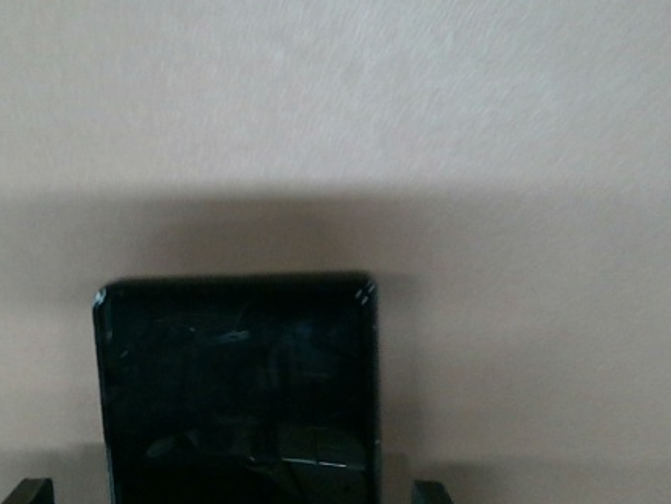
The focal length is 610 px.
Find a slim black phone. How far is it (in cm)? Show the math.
Position in the image: (237, 445)
Edges: (108, 459), (380, 453)
Apparent size = √((380 - 108)² + (459 - 453)²) = 272 px
Real size ≈ 6.6 cm
Depth = focal length · real size / apparent size = 610 · 6.6 / 272 = 14.8 cm
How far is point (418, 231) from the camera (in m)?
0.146
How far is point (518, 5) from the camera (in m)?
0.134
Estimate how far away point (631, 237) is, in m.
0.142
